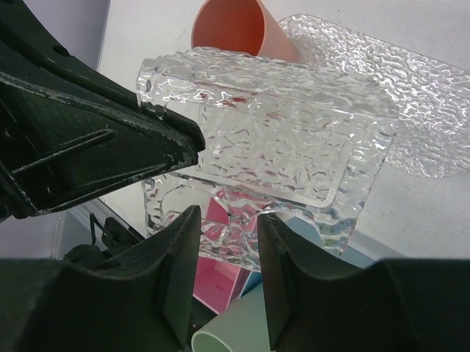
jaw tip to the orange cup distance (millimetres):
269
